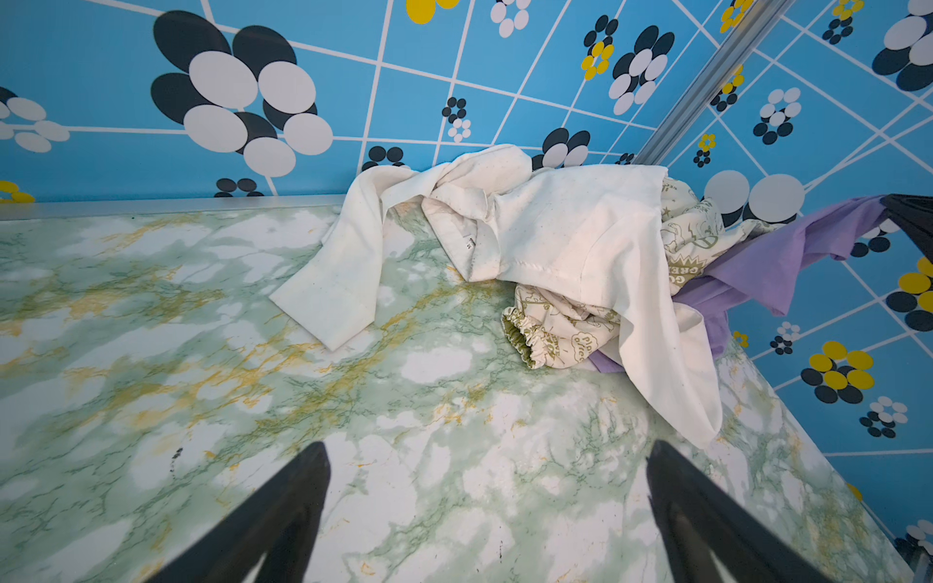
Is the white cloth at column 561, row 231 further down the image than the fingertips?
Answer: No.
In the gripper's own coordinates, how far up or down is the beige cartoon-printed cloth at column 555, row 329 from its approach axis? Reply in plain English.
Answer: The gripper's vertical error to the beige cartoon-printed cloth at column 555, row 329, expressed in its own frame, is 6.5 inches down.
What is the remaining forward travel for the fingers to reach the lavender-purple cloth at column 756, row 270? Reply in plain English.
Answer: The along-axis distance from the fingertips to the lavender-purple cloth at column 756, row 270 works out to 8.9 inches.
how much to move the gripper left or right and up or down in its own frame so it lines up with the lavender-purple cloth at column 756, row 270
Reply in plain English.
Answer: The in-plane displacement from the gripper axis to the lavender-purple cloth at column 756, row 270 amounts to 10.8 inches to the right and 2.3 inches down.
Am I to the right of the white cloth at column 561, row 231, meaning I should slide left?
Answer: no
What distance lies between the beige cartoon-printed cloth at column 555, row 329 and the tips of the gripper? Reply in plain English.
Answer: Distance from the fingertips to the beige cartoon-printed cloth at column 555, row 329: 13.4 inches.
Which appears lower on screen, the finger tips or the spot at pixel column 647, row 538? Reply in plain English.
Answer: In the frame, the spot at pixel column 647, row 538 appears lower than the finger tips.
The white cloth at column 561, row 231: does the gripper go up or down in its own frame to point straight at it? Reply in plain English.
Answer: For pointing at the white cloth at column 561, row 231, the required vertical shift in the gripper's frame is down.
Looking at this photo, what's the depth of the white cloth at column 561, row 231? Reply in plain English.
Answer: The camera sees the white cloth at column 561, row 231 at a depth of 17.5 inches.
